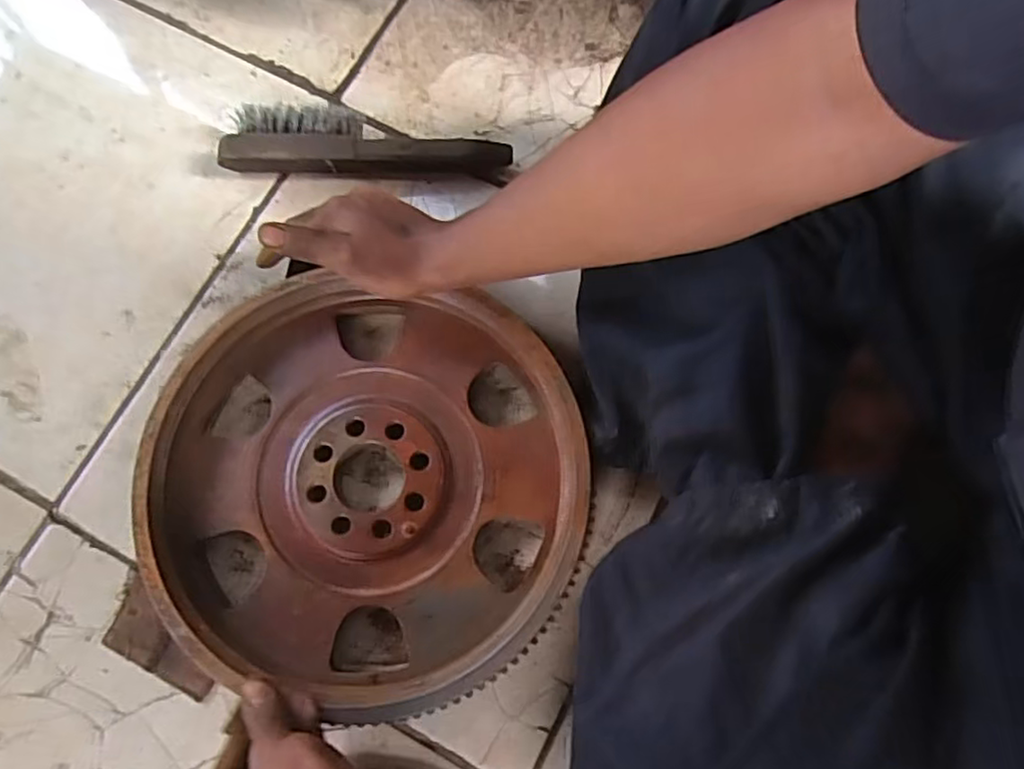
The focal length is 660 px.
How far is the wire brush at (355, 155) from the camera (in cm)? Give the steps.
Edge pixels: (221, 136), (512, 147)
Real size across the line of sight ≈ 24.0 cm
Size in the image = √((512 - 221)² + (147 - 136)²) = 291 px
Depth = focal length · real size / size in the image = 660 · 24.0 / 291 = 54.4 cm
